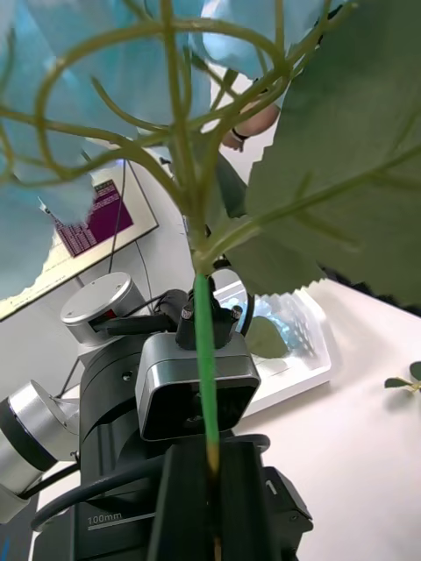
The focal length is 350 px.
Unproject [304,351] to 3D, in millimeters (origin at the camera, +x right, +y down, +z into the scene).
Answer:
(179, 126, 624)

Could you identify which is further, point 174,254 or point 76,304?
point 174,254

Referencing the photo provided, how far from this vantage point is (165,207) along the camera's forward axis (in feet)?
6.83

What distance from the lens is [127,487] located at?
0.15 m

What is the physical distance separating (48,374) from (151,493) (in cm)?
213.3

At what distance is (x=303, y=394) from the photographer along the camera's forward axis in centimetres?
55.6

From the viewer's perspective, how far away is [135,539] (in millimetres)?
129

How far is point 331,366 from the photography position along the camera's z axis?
0.52 m

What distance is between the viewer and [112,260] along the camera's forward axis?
2.00 m

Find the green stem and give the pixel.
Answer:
(204,368)

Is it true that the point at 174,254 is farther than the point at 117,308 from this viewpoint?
Yes

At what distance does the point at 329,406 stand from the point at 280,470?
12.1cm

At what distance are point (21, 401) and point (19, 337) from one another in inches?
72.48

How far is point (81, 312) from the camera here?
0.28 metres

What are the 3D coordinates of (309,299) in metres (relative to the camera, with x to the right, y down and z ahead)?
(0.167, 0.029, 0.558)

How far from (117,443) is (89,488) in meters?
0.03

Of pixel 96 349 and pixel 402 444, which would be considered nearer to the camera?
pixel 96 349

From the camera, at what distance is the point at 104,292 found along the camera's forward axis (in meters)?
0.29
